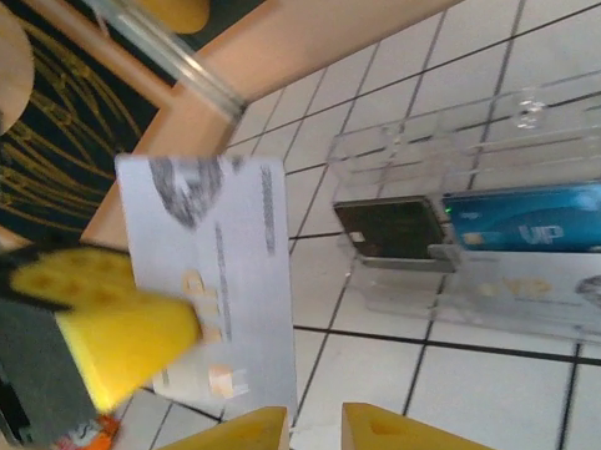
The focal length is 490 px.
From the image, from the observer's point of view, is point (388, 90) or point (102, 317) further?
point (388, 90)

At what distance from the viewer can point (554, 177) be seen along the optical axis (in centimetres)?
33.9

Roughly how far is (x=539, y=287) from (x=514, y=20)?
0.309 meters

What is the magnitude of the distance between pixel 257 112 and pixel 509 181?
0.538 metres

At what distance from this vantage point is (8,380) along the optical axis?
0.164m

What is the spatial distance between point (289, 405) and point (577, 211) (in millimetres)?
175

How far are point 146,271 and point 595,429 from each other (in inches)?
9.04

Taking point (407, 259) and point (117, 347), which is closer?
point (117, 347)

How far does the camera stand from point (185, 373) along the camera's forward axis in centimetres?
16.6

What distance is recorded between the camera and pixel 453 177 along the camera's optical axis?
41.0 cm

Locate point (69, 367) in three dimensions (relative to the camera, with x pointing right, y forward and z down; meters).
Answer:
(-0.070, 0.146, 0.043)

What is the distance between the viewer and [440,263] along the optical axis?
32.0 centimetres

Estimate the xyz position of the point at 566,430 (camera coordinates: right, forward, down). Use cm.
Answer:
(13.8, 24.7, 10.6)

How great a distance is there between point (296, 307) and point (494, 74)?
10.97 inches

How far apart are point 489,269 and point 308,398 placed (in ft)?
0.599

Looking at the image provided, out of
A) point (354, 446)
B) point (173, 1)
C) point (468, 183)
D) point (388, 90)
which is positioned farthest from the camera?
point (173, 1)

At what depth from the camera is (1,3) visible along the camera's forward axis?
72.6 cm

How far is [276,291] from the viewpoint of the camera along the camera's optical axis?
14.5 cm

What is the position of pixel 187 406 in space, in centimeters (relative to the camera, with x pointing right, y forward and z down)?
(-11.8, 50.4, 19.0)

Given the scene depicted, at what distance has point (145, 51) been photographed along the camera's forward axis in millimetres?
852

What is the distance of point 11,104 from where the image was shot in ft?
2.372

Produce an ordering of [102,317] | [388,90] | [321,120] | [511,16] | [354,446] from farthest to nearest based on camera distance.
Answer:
[321,120] → [388,90] → [511,16] → [102,317] → [354,446]

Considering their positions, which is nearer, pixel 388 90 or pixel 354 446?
pixel 354 446
